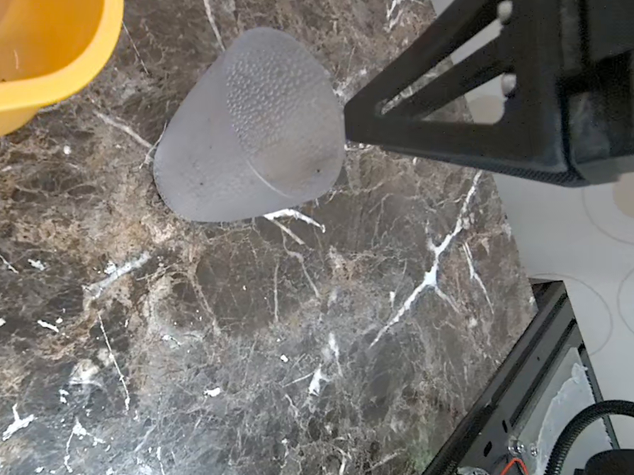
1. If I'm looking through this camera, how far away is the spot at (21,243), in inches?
7 in
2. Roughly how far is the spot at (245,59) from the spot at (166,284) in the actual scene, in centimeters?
11 cm
